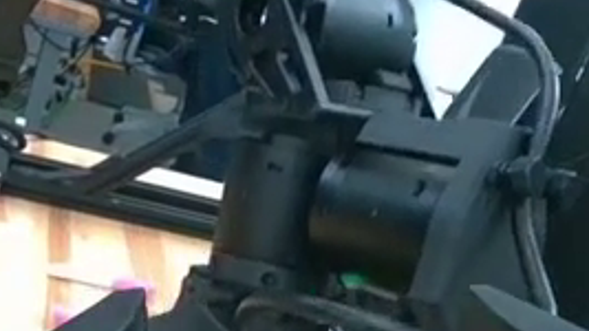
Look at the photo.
Between the spot at (409, 171) and the spot at (583, 281), the one that comes first in depth is the spot at (409, 171).
In this image, the depth of the spot at (228, 310) is roughly 28 cm.
Seen from the camera, the spot at (137, 60) lies at a depth of 326 cm.
The z-distance from the camera to the spot at (195, 226) is 73 cm.
The distance from the spot at (409, 171) to the spot at (155, 100) is 317 cm.
As far as I can tell, the spot at (376, 184) is 25 cm from the camera.
The camera sees the spot at (155, 100) at a depth of 333 cm.
